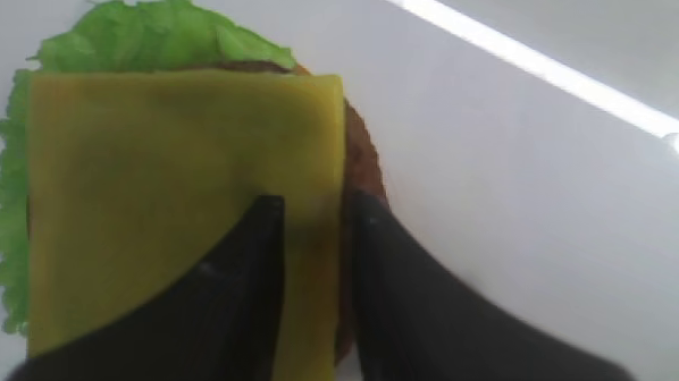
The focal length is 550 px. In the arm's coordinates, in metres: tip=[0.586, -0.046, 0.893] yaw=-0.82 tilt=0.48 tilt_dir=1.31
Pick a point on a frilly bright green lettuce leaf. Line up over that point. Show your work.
Frilly bright green lettuce leaf: at (168, 33)
Where the gripper would land: (325, 269)
Gap right in the image: about -0.052 m
Gap up in the image: about 0.060 m
Image right, in the arm's axes = (cos(yaw), sin(yaw)) = (cos(-0.82), sin(-0.82)) = (0.682, -0.731)
Image up, in the arm's axes = (-sin(yaw), cos(yaw)) = (0.731, 0.682)
Move = gap right * image right + gap up * image up = -0.052 * (0.682, -0.731) + 0.060 * (0.731, 0.682) = (0.008, 0.079) m
New position = tip + move = (0.586, -0.046) + (0.008, 0.079) = (0.594, 0.033) m
Length of the move = sqrt(0.008^2 + 0.079^2) = 0.079 m
Already lined up (within 0.02 m)? 0.079 >= 0.02, so no
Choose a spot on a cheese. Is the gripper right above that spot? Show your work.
Cheese: at (148, 163)
Where the gripper would land: (325, 269)
Gap right in the image: about -0.045 m
Gap up in the image: about 0.023 m
Image right, in the arm's axes = (cos(yaw), sin(yaw)) = (cos(-0.82), sin(-0.82)) = (0.682, -0.731)
Image up, in the arm's axes = (-sin(yaw), cos(yaw)) = (0.731, 0.682)
Move = gap right * image right + gap up * image up = -0.045 * (0.682, -0.731) + 0.023 * (0.731, 0.682) = (-0.014, 0.049) m
New position = tip + move = (0.586, -0.046) + (-0.014, 0.049) = (0.572, 0.003) m
Length of the move = sqrt((-0.014)^2 + 0.049^2) = 0.051 m
Lined up (within 0.02 m)? 0.051 >= 0.02, so no
